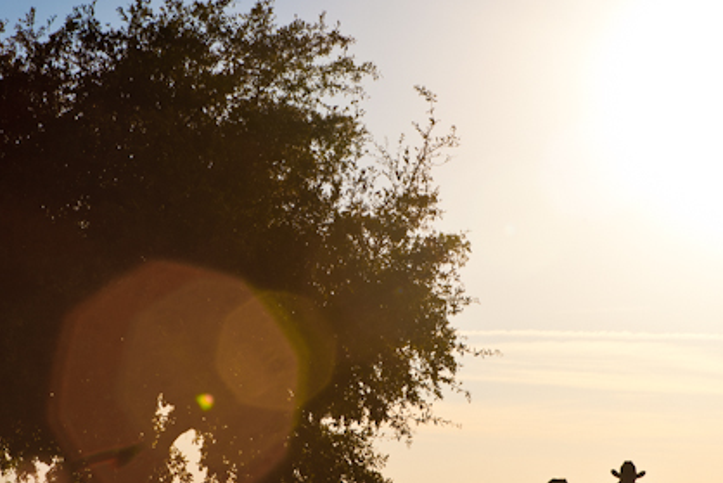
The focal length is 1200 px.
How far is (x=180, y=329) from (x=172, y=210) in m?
1.73

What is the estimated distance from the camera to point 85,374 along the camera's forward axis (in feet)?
56.3

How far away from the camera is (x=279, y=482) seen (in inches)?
729

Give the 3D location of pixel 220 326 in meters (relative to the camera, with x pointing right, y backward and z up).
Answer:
(-2.06, -17.38, -1.24)

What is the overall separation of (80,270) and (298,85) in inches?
224

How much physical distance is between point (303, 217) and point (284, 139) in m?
1.24

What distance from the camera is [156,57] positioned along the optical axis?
18.2 metres

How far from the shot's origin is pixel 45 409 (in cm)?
1667

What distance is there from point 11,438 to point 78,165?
3993mm

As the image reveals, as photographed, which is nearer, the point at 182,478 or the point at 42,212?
the point at 42,212

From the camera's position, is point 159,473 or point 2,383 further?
point 159,473

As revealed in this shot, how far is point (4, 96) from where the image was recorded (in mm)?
17616

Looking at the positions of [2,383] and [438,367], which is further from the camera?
[438,367]

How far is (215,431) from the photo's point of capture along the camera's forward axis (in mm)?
18537

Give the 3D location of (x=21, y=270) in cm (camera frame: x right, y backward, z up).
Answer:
(-465, -1625, -40)

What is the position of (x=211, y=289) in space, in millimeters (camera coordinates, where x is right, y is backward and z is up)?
(-2177, -17316, -704)

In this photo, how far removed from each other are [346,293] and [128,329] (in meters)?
3.40

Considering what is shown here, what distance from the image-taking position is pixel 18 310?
15.8 metres

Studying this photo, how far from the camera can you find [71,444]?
17.5 meters

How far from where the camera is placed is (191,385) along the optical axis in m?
17.9

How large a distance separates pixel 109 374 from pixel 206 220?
268 centimetres
